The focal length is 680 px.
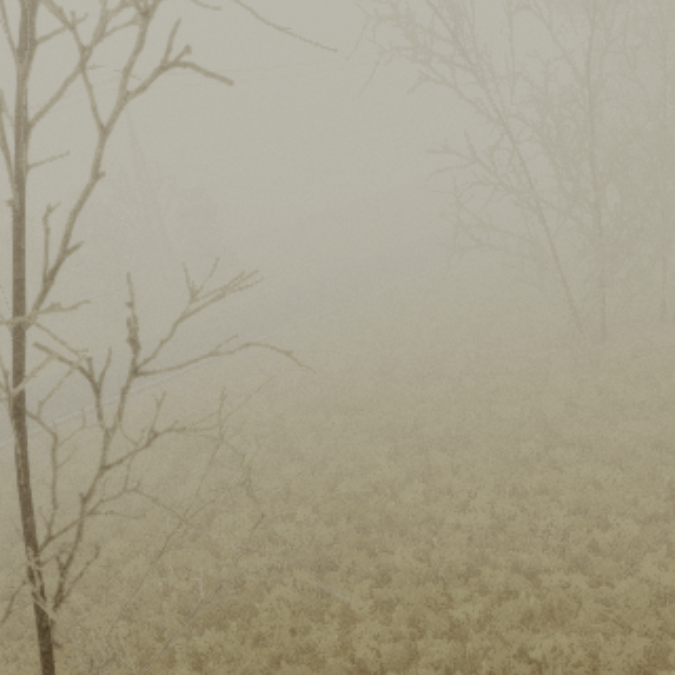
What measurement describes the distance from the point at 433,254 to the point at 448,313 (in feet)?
37.0

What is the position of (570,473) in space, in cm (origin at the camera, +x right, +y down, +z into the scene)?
(438, 268, 1332)

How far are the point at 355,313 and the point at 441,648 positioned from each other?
19878 millimetres

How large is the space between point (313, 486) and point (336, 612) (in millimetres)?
3775

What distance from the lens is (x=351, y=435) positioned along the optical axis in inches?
656

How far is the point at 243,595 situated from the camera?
423 inches

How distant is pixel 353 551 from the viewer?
11.2 meters

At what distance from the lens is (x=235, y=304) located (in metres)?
34.6

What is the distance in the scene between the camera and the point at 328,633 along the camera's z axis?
946cm

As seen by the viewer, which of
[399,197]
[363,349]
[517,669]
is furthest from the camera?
[399,197]

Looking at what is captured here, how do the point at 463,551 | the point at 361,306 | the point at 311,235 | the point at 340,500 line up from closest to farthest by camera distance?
the point at 463,551
the point at 340,500
the point at 361,306
the point at 311,235

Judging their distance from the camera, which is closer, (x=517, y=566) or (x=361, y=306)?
(x=517, y=566)

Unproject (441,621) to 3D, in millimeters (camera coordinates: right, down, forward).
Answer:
(1496, 4133, 9566)

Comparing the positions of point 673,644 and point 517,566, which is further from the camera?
point 517,566

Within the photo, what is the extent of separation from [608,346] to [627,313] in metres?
4.26

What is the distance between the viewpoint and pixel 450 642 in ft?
29.9

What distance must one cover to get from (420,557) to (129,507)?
7.56 m

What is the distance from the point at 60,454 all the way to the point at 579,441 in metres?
13.7

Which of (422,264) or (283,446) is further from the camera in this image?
(422,264)
